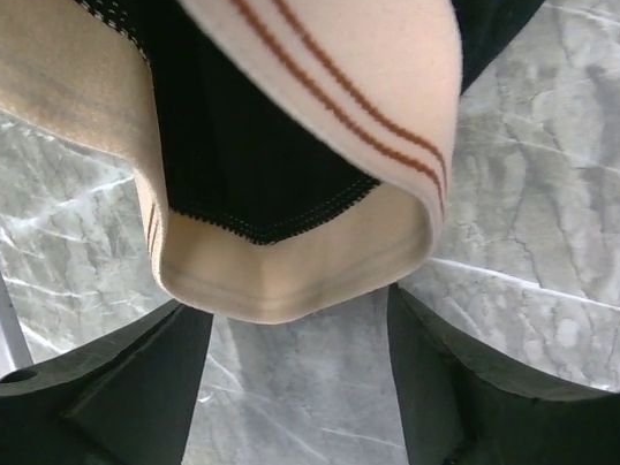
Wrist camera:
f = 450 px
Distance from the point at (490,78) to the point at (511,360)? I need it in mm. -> 80 millimeters.
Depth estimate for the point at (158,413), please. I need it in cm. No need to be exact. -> 10 centimeters.
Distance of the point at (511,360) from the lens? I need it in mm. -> 86 millimeters.
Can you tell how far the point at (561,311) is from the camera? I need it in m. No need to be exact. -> 0.14 meters.
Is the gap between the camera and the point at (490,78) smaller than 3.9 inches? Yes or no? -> No.
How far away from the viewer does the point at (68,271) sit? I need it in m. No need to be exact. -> 0.17 meters.
